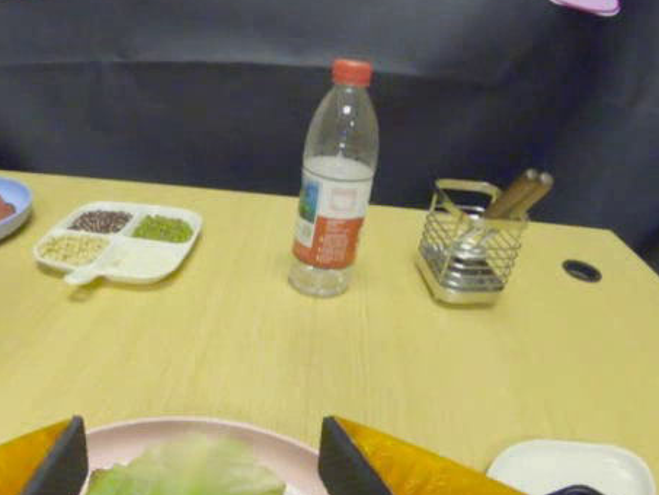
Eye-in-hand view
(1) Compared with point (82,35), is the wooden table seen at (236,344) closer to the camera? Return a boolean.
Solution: true
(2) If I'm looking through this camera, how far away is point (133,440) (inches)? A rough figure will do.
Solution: 9
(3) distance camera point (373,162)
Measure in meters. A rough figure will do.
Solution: 0.39
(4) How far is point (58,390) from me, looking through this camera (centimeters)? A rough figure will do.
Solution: 27
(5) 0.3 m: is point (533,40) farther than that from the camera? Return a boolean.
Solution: true
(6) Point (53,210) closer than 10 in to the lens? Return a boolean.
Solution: false
